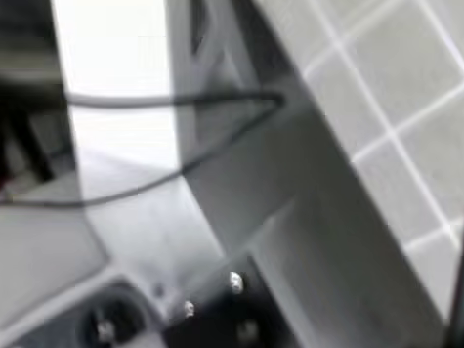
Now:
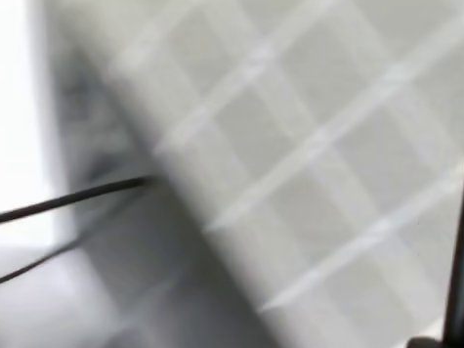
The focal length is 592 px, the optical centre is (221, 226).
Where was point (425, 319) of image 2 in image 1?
out of view
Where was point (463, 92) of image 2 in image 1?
out of view
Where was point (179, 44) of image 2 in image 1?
out of view
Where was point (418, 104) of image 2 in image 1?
out of view
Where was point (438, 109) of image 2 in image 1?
out of view
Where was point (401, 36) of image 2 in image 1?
out of view
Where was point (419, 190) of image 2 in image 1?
out of view
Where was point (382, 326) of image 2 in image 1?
out of view
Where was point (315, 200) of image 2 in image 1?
out of view
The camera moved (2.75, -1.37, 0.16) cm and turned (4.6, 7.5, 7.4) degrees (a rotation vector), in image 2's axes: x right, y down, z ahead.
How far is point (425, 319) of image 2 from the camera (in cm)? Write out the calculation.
Same point in image 1: out of view, so can't triangulate
Depth ~ 25.6 cm
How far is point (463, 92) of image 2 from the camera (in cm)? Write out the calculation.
Same point in image 1: out of view, so can't triangulate
Depth ~ 23.4 cm
